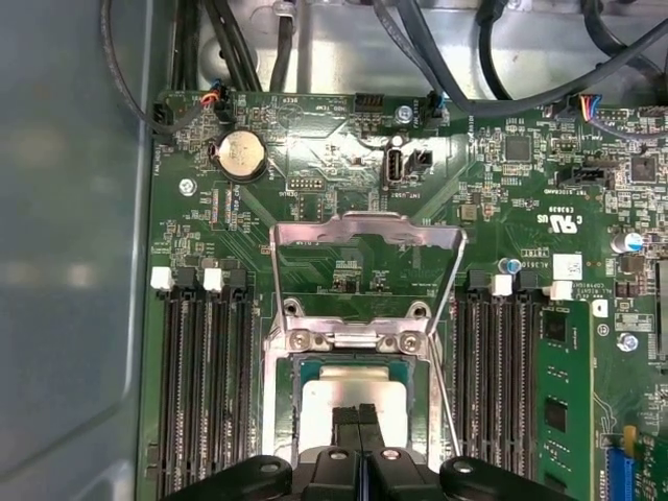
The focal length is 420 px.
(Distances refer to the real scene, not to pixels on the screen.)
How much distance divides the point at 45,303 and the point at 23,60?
0.216 feet

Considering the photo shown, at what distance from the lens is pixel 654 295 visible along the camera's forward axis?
18.2cm

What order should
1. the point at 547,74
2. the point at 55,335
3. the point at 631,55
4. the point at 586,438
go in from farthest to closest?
the point at 547,74, the point at 631,55, the point at 586,438, the point at 55,335

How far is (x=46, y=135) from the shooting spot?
116 millimetres

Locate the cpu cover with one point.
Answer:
(366, 232)

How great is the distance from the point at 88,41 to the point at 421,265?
14.8 centimetres

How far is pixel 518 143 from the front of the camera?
0.608ft

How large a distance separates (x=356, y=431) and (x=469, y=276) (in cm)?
7.4

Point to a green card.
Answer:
[564, 386]

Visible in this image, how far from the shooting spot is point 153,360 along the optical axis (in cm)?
17.4

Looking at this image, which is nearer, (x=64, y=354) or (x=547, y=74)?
(x=64, y=354)

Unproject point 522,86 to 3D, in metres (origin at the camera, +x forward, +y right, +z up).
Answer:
(0.201, 0.093, 0.083)

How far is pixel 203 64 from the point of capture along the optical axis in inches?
7.92

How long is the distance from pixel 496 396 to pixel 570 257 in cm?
6.9

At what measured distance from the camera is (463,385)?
176 millimetres

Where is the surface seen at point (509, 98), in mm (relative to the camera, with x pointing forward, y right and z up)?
(190, 82, 72)

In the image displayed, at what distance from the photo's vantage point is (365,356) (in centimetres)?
17.3

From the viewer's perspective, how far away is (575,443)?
0.151 m

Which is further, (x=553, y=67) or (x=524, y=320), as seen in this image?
(x=553, y=67)
